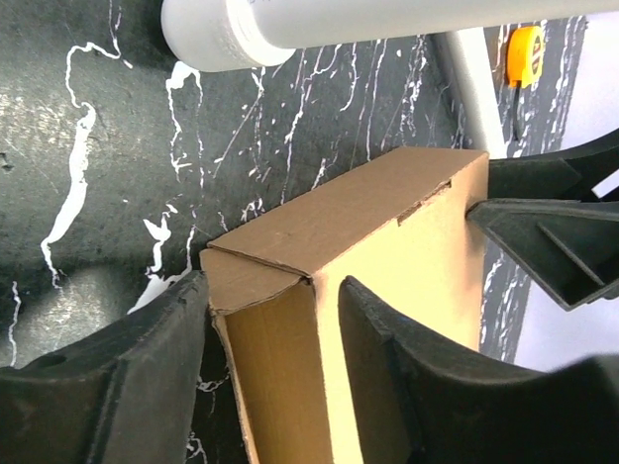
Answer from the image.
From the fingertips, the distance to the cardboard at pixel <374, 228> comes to 5.8 centimeters.
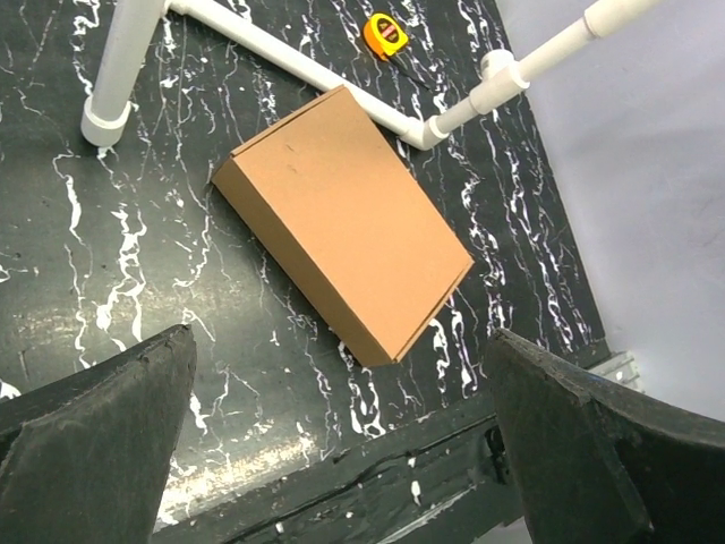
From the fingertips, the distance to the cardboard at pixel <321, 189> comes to 36.8 centimeters.
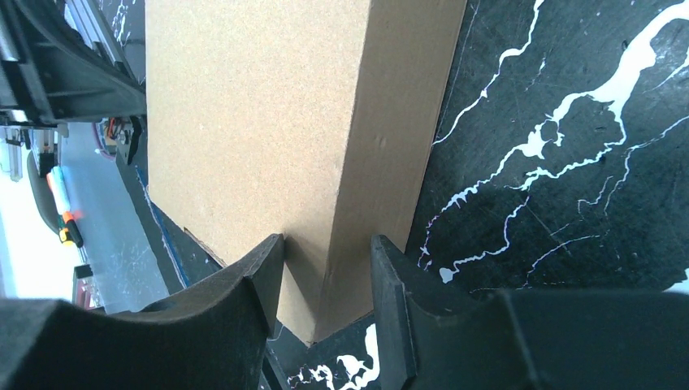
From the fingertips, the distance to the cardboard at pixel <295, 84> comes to 6.4 centimeters.
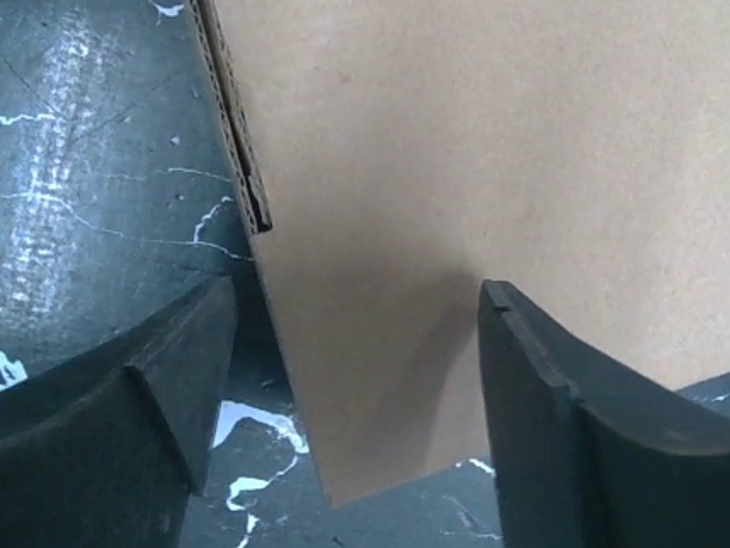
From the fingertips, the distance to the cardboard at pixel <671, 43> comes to 8.7 centimeters.
